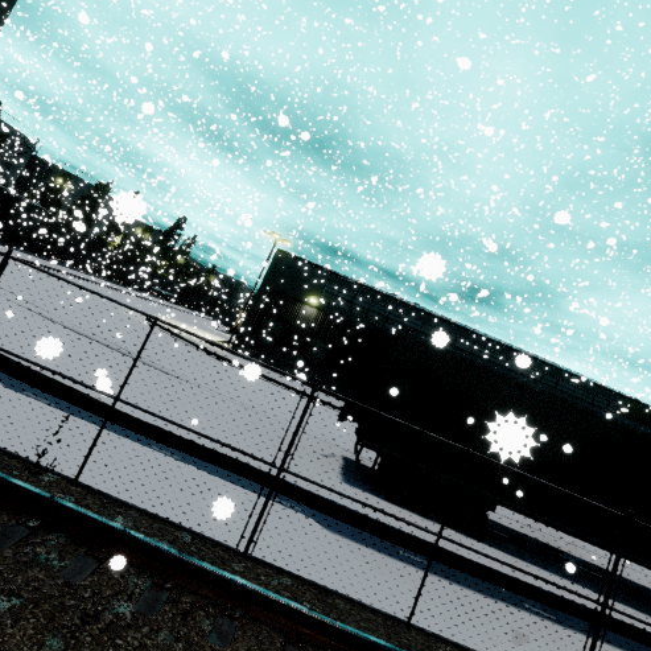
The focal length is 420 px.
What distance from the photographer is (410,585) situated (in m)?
6.55

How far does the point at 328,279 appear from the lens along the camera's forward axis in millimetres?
29700

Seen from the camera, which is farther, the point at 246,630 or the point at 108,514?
the point at 108,514

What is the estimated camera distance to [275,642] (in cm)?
379

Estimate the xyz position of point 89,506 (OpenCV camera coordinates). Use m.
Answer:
(-2.43, 1.86, 4.78)

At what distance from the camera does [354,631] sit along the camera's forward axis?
3956mm

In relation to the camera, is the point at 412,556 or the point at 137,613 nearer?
the point at 137,613

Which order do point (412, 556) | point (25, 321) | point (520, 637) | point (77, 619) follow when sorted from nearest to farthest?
point (77, 619)
point (520, 637)
point (412, 556)
point (25, 321)

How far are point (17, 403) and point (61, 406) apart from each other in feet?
5.69

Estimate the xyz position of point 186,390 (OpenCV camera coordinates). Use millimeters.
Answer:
(-3745, 1728, 12160)

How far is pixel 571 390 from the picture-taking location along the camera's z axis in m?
28.9

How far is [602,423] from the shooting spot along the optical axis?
9.26 meters

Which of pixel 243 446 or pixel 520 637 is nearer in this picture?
pixel 520 637

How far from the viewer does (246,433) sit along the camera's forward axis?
10168 millimetres

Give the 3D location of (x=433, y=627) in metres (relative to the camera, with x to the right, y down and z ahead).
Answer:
(1.34, 3.64, 5.31)

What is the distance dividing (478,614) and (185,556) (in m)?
4.83

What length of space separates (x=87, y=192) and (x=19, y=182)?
461 inches

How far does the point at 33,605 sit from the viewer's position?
3261 millimetres

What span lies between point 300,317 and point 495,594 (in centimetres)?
2276

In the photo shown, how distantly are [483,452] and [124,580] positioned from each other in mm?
7616

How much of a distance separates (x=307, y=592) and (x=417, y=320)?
84.6ft

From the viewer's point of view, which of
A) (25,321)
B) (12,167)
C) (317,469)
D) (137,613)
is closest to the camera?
(137,613)

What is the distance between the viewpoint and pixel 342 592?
5302 mm
